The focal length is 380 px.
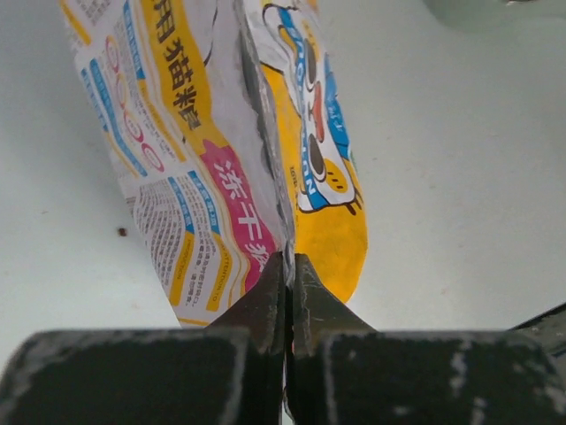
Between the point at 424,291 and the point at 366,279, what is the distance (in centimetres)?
7.4

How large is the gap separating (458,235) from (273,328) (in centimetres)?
41.0

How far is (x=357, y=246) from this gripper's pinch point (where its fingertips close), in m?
0.087

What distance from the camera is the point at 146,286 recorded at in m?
0.409

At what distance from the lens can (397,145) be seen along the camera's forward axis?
0.402 m

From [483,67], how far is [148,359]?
0.455 metres

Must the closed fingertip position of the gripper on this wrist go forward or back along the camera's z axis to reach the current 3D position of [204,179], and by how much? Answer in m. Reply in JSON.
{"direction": "forward", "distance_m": 0.026}

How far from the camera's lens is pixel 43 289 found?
0.400m

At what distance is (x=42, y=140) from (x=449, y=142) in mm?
413

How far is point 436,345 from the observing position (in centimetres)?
3.3

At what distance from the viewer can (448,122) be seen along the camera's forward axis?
1.317ft

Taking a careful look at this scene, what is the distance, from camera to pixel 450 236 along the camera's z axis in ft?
1.416

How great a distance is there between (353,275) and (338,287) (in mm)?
17

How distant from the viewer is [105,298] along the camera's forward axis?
40.8 cm

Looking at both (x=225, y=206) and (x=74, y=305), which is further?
(x=74, y=305)

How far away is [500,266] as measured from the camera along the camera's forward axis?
447mm

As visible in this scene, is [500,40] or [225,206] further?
[500,40]

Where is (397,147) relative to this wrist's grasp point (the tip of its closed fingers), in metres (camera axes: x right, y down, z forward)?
(0.120, -0.088, 0.253)

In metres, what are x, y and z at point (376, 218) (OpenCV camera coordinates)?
(0.104, 0.006, 0.417)

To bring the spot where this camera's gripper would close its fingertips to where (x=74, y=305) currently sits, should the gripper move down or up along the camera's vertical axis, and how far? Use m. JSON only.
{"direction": "down", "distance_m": 0.081}

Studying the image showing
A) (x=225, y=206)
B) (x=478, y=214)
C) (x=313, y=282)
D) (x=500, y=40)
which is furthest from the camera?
(x=478, y=214)

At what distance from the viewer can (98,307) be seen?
16.13 inches

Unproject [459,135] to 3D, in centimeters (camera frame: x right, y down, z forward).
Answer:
(19.3, -8.3, 40.6)

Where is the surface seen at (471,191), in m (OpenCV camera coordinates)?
(0.214, -0.024, 0.422)

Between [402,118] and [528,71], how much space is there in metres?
0.149

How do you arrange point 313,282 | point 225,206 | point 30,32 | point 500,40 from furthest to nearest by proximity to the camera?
point 500,40 → point 30,32 → point 225,206 → point 313,282

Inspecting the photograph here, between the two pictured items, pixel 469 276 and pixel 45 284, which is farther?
pixel 469 276
